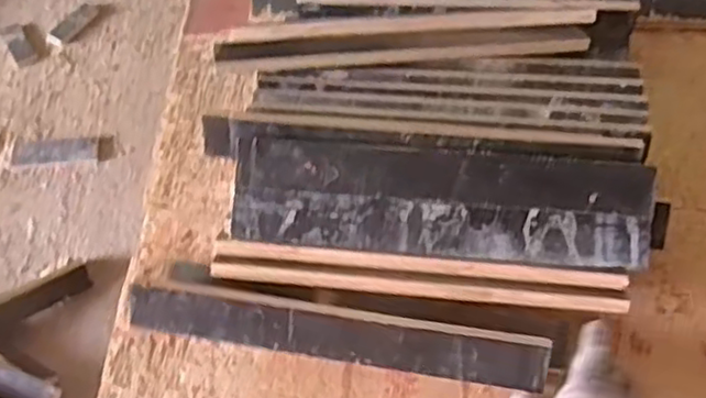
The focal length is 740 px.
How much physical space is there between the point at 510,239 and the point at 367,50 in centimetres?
24.3

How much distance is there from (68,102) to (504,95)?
128.7cm

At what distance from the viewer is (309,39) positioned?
76.5 cm

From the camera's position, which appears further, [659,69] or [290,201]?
[659,69]

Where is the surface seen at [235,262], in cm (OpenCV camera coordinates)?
(-11.0, 5.9, 69.7)

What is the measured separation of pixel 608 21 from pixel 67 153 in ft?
4.033

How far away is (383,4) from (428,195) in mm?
284

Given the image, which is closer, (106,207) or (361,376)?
(361,376)

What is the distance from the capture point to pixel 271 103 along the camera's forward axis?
0.732 meters

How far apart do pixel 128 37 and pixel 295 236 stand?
4.314ft

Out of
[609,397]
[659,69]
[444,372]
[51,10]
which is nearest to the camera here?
[609,397]

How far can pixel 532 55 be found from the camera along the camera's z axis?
0.753 meters

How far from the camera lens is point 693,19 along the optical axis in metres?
0.874

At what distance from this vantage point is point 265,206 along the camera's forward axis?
0.696m

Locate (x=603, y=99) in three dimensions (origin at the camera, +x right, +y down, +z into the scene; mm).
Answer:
(239, -95, 712)

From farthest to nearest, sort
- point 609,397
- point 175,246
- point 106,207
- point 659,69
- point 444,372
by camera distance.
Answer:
point 106,207 > point 659,69 > point 175,246 > point 444,372 > point 609,397

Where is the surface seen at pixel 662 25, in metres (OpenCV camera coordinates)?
(0.361, -0.202, 0.869)

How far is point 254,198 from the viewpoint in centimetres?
69.7

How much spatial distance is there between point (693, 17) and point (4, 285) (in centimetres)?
129.7

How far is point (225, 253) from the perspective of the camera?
69.7cm

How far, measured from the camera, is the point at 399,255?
0.684 m

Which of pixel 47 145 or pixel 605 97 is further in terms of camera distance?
pixel 47 145

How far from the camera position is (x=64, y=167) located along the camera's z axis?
160.3cm
